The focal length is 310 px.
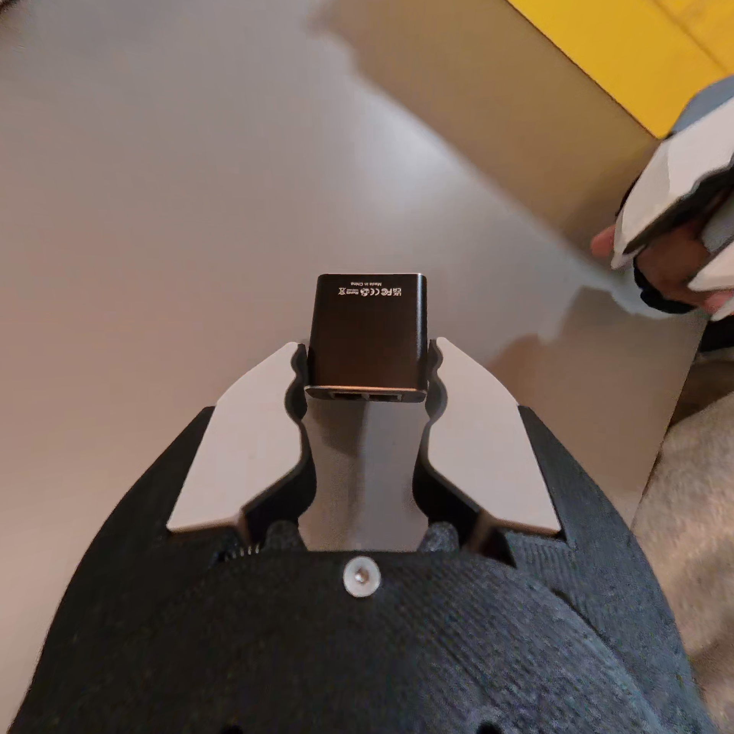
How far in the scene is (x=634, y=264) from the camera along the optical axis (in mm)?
222

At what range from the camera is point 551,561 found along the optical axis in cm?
5.5

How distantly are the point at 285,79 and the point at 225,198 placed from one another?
3.51 inches

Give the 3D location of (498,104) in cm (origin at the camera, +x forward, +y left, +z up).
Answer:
(22.8, -9.7, 19.4)

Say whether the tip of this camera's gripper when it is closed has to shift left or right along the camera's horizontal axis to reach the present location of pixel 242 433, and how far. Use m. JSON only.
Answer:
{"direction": "left", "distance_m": 0.032}

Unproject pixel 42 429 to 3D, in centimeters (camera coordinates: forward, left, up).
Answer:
(14.4, 15.2, -2.9)

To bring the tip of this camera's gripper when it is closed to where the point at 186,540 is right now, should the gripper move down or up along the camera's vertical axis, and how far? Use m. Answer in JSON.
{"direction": "down", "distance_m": 0.043}

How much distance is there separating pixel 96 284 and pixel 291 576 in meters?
0.180

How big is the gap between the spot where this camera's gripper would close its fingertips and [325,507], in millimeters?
93

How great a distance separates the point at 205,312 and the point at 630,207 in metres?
0.198

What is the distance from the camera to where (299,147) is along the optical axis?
18.9cm

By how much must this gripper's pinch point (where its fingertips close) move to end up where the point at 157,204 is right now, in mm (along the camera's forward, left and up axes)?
(22, 112, 78)

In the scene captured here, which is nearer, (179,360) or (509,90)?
(179,360)

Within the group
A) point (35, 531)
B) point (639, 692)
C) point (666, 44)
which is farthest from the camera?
point (666, 44)

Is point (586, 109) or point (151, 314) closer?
point (151, 314)

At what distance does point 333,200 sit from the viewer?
191 millimetres

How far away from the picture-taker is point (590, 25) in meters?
0.226

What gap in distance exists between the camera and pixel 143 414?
0.508ft

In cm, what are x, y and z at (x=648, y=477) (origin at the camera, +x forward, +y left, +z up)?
(22.5, -20.5, -8.1)

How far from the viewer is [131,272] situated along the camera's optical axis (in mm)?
160

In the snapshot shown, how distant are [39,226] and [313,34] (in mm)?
198

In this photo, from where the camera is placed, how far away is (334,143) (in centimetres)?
19.5

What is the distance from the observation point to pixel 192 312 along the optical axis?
16.5 centimetres

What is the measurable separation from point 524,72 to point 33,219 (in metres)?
0.336

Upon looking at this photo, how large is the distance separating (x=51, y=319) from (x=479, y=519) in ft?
0.669

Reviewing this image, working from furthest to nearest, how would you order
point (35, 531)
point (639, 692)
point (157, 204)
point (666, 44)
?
1. point (666, 44)
2. point (157, 204)
3. point (35, 531)
4. point (639, 692)
